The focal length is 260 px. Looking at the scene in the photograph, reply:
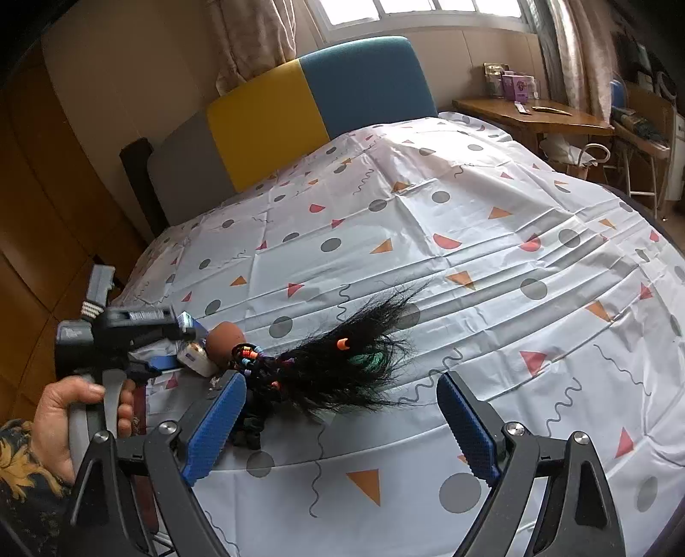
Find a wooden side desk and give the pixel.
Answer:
[534, 120]

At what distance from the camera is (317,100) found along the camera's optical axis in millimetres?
661

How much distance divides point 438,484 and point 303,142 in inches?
35.41

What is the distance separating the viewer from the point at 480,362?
7.66 inches

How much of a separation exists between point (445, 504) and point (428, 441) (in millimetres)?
53

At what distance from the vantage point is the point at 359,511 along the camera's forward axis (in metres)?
0.147

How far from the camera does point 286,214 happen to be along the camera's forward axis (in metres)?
0.497

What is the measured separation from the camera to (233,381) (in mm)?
102

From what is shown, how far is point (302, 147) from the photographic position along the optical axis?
0.755 metres

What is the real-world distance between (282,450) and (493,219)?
35.7 cm

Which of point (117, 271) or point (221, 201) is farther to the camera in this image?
point (117, 271)

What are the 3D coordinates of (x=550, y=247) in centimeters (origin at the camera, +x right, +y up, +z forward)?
(24.9, 6.2, 23.4)

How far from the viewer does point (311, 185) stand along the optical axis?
535 mm

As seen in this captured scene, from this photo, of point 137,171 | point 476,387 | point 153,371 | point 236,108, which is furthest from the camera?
point 137,171

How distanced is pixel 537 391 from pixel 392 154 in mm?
442

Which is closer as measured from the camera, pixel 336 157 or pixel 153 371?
pixel 153 371

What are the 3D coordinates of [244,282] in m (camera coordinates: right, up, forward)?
(-0.146, 0.026, 0.382)

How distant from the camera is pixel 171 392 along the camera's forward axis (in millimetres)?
278
